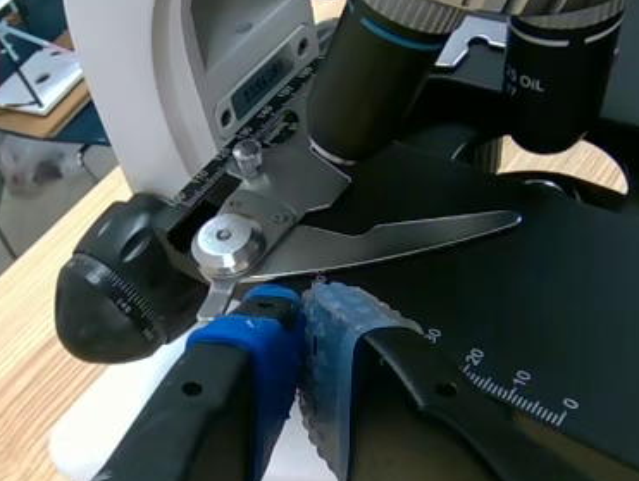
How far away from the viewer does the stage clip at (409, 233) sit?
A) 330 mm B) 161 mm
B) 161 mm
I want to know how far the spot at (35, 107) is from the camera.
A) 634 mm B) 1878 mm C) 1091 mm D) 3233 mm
C) 1091 mm
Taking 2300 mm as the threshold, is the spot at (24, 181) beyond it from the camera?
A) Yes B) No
B) No
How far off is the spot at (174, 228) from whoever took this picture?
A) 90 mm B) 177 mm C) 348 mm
B) 177 mm
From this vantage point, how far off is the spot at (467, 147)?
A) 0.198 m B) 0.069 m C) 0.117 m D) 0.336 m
A) 0.198 m
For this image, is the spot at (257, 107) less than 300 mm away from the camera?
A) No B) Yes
B) Yes
